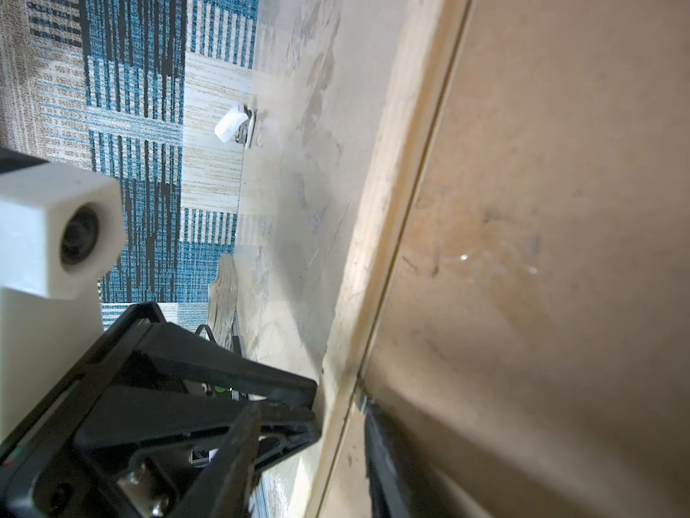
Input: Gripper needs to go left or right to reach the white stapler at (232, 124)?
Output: left
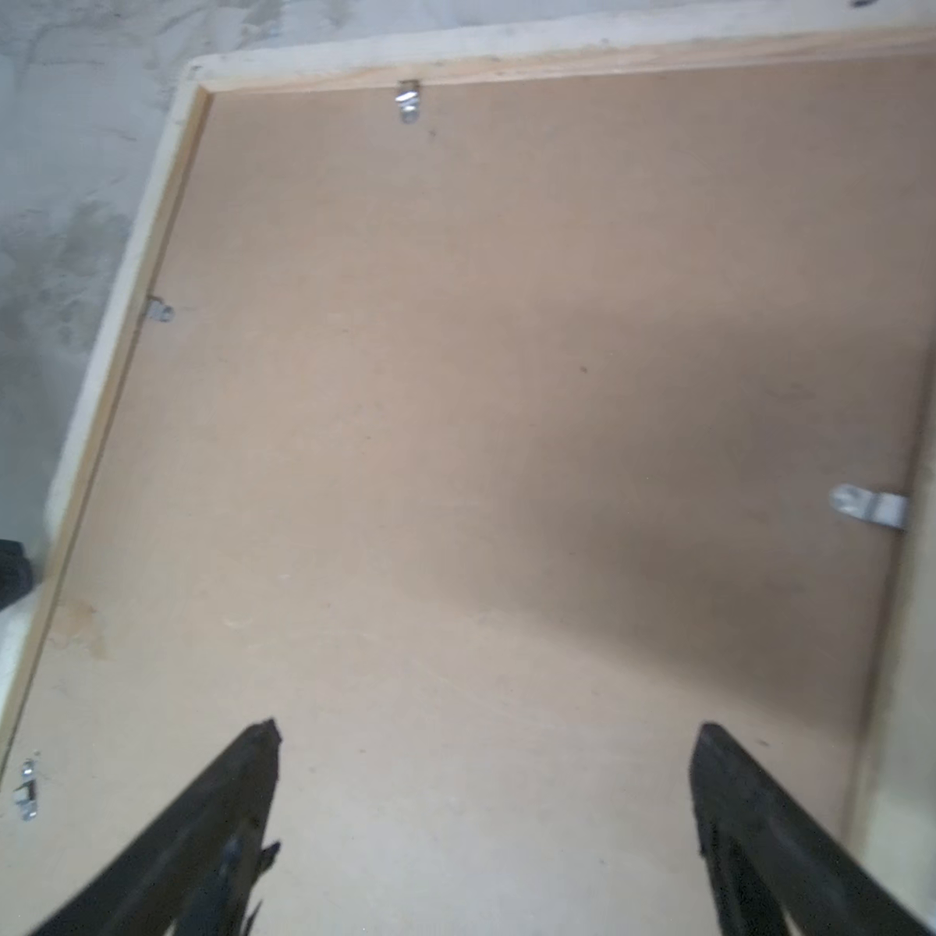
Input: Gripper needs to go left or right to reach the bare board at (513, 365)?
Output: right
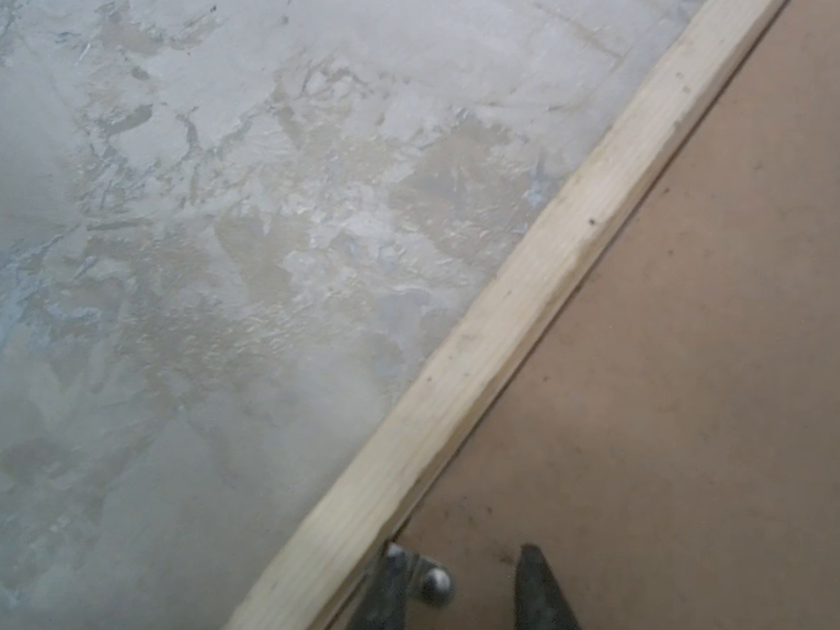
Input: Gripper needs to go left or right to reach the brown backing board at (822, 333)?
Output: right
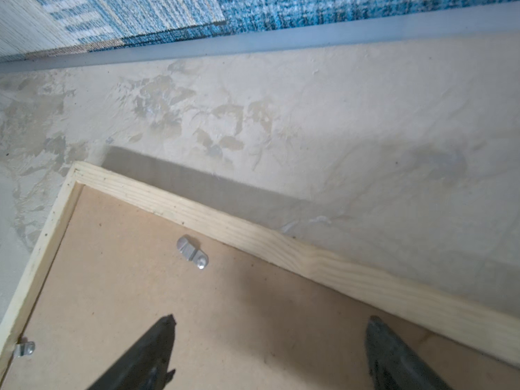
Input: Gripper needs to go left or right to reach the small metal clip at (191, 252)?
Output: left
